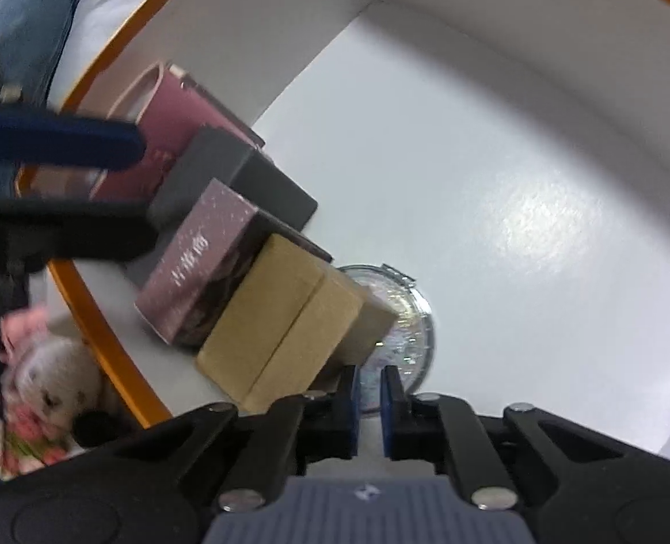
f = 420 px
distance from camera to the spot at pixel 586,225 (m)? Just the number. 0.191
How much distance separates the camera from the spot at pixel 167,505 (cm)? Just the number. 5.7
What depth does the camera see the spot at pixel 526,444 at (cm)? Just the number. 7.0
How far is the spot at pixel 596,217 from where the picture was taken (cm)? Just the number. 19.0
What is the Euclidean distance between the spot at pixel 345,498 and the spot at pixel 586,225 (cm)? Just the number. 19.2
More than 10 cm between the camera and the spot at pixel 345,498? Nope
